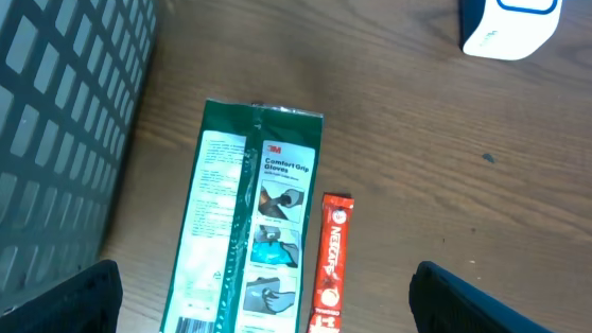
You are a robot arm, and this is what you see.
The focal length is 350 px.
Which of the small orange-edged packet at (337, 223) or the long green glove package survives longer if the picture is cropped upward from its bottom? The small orange-edged packet.
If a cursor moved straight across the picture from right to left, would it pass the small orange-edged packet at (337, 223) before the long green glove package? Yes.
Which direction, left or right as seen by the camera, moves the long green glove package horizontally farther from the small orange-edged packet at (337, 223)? Left.
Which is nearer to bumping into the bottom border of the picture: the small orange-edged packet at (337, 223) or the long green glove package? The long green glove package.
